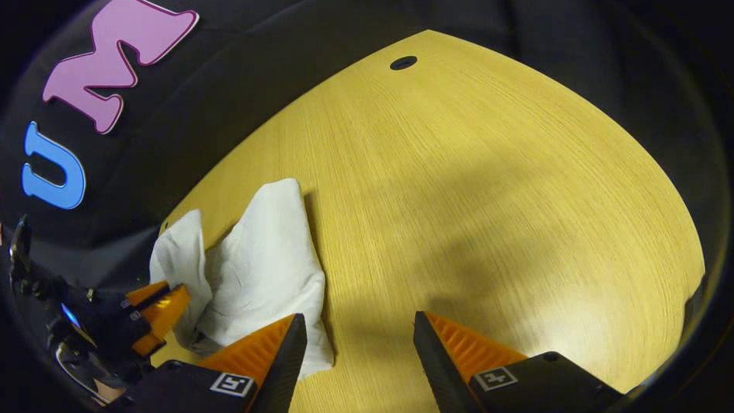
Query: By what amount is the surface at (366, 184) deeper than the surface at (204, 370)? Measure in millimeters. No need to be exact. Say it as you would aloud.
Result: Two hundred thirty-seven millimetres.
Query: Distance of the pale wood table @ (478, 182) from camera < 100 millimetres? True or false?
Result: False.
